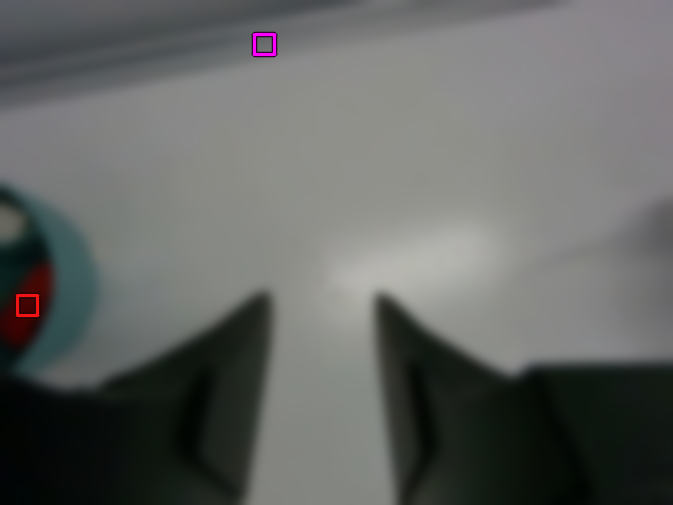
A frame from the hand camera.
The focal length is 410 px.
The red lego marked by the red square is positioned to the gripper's left.
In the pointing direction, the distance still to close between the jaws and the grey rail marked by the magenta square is 34 centimeters.
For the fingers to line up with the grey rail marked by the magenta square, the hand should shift 7 centimeters left.
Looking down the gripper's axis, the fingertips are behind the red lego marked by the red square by 7 centimeters.
